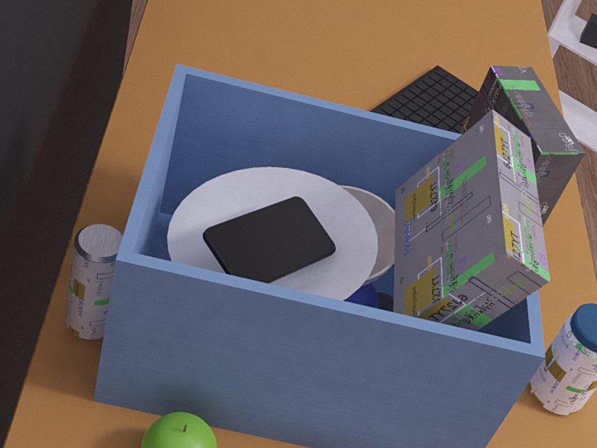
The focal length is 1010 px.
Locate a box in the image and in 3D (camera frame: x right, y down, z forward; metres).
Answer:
(470, 229), at (0.163, 0.005, 0.957)

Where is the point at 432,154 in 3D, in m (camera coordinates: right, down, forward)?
(0.152, -0.079, 1.142)

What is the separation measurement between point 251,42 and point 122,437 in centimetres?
73.0

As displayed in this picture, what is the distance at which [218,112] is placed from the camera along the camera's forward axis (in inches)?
44.45

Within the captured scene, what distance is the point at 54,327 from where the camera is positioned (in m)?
1.09

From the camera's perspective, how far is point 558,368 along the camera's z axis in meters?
1.13

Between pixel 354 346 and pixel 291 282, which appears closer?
pixel 354 346

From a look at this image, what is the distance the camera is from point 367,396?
992 millimetres

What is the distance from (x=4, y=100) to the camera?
1.08 m

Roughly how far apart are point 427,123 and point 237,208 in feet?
1.56

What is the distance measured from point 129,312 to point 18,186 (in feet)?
1.39

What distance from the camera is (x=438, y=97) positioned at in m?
1.53

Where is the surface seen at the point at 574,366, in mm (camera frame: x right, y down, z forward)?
(304, 156, 1110)

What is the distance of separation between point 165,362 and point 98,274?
0.11 metres

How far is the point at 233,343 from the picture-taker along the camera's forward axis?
95.4cm

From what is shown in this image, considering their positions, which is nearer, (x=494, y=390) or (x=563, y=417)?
(x=494, y=390)

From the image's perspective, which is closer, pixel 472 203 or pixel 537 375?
pixel 472 203

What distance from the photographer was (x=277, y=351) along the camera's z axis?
0.96m
